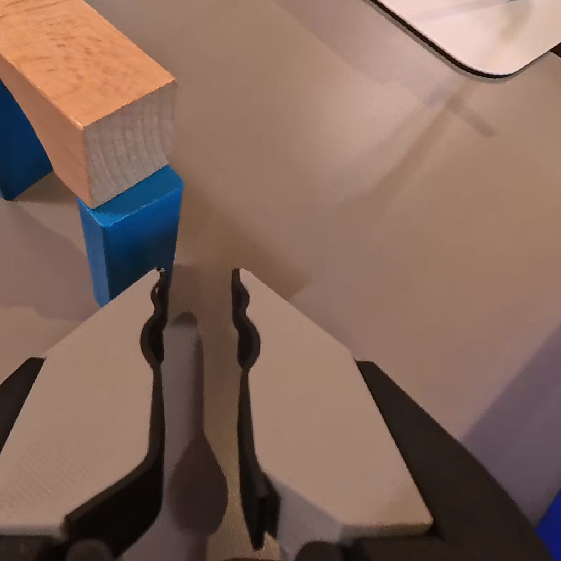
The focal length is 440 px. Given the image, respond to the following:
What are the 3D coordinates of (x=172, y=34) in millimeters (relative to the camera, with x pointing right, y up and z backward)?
(-66, 140, -261)

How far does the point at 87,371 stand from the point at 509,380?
0.183 metres

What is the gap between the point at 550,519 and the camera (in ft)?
0.567

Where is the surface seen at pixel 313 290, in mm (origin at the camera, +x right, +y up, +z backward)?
(12, -6, -201)

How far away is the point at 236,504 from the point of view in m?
0.147

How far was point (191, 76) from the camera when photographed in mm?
248

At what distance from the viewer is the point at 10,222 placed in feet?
0.568

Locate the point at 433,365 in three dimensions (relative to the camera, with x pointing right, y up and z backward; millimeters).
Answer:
(62, -38, -199)

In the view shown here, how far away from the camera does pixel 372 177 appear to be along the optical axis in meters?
0.246

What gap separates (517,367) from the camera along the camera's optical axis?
21.1cm

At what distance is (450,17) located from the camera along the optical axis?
13.24 inches

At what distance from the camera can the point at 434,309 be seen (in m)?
0.214

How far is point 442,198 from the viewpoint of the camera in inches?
9.93
